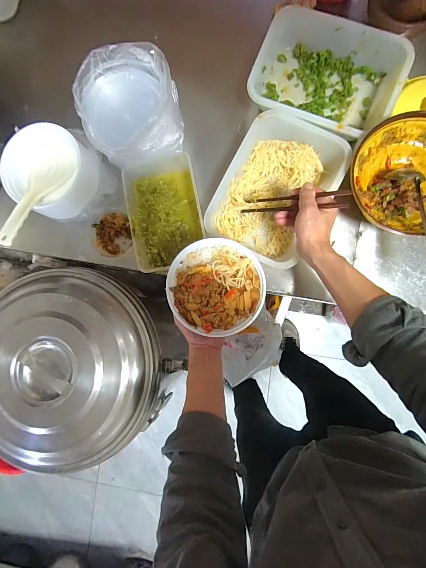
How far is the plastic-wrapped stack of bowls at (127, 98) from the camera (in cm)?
54.6
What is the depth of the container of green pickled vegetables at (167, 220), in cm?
57.7
